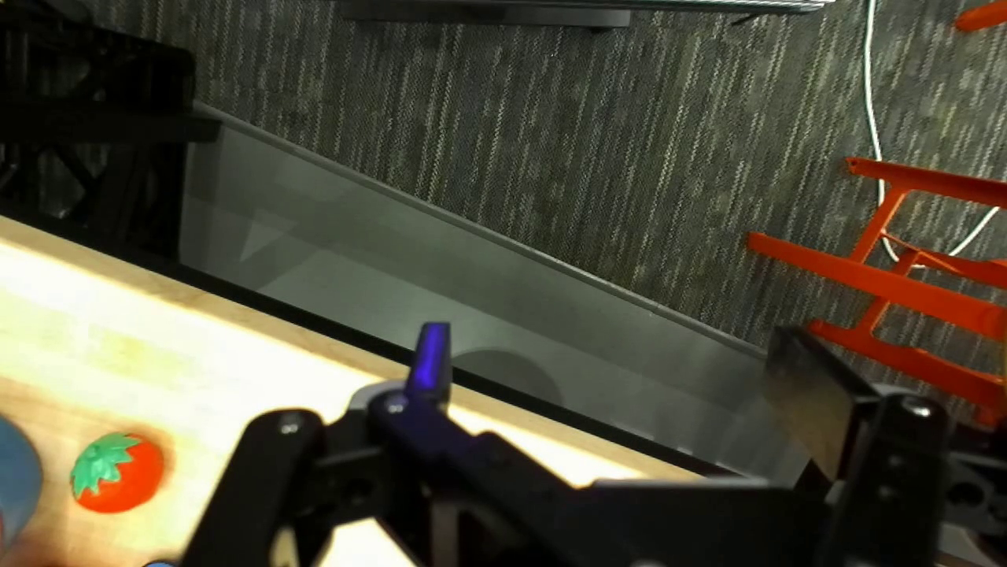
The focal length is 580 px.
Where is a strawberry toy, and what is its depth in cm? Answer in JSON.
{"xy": [118, 473], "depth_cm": 34.9}
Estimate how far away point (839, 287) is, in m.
1.412
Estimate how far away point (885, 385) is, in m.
1.455
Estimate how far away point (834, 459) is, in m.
0.129
